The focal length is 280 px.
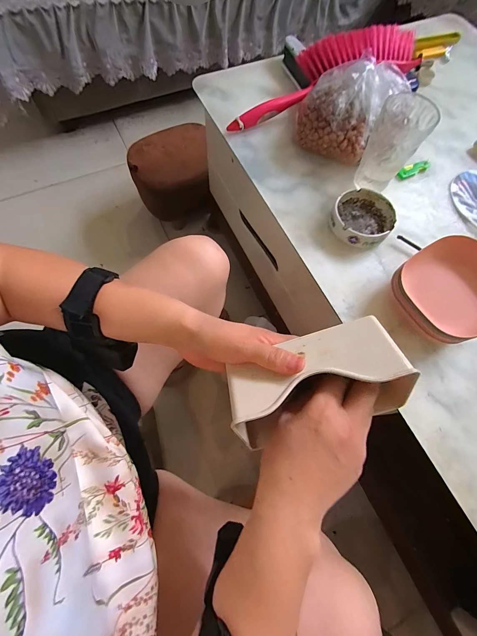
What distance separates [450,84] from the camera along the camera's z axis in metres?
0.65

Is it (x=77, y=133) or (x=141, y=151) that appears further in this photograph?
(x=77, y=133)

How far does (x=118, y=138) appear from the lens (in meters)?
1.15

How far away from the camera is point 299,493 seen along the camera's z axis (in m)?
0.21

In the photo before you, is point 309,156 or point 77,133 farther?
point 77,133

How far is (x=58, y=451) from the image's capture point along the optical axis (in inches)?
8.22

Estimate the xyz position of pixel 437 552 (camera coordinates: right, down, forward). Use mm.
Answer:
(408, 481, 584)

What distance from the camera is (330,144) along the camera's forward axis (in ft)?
1.65

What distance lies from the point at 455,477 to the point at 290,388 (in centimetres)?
29.2

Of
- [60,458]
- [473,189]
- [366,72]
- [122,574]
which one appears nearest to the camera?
[60,458]

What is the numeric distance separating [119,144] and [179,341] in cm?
120.6

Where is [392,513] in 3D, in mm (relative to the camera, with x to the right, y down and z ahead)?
(351, 444, 647)

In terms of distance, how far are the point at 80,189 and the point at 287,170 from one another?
0.93m

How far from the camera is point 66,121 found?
1.13 m

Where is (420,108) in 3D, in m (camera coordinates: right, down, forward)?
(0.271, -0.311, 0.424)

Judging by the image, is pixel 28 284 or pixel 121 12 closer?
pixel 28 284

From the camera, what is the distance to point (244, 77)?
605 mm

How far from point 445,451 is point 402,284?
22.3cm

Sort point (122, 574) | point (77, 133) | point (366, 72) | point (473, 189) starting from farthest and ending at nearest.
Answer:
point (77, 133) > point (473, 189) > point (366, 72) > point (122, 574)

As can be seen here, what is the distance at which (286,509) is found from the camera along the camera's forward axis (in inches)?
8.21

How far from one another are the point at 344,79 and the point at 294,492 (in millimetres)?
594

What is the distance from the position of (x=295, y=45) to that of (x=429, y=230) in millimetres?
487

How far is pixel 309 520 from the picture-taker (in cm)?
20.8
